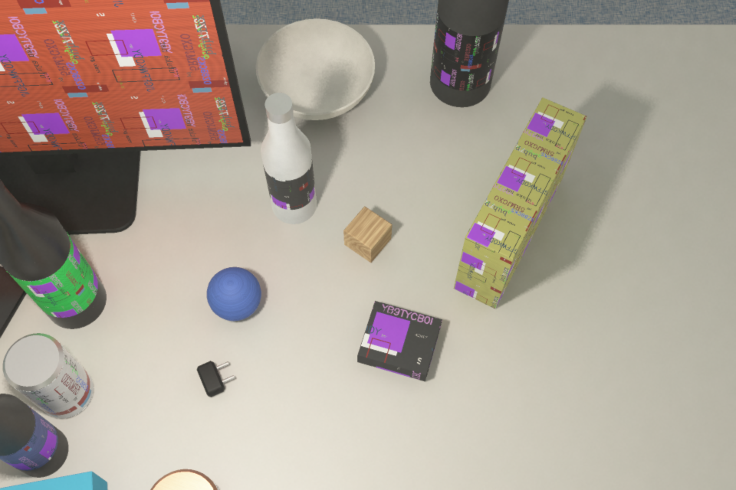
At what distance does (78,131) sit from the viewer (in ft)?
3.514

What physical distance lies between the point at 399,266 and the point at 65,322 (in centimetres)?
42.2

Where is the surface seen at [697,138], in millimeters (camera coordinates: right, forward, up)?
(458, 1212, 149)

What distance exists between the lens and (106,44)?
0.928 meters

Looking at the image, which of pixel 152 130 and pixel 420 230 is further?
pixel 420 230

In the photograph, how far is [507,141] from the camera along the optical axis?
121.0 cm

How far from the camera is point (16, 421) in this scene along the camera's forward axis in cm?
88.3

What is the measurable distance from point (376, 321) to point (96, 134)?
41.6 centimetres

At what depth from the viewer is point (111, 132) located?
1.078 meters

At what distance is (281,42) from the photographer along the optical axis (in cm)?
124.3

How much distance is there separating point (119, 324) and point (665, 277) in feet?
2.288

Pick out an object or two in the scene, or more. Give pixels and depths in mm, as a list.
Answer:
- bottle (287, 163): 1021 mm
- can (47, 375): 935 mm

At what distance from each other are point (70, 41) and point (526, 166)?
0.523 m

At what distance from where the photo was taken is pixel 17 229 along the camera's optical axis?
89.1 centimetres

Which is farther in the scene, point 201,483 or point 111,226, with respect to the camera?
point 111,226

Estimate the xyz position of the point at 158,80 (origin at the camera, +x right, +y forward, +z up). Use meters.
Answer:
(-0.238, 0.988, 0.187)

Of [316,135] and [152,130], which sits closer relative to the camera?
[152,130]

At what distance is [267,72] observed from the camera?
48.42 inches
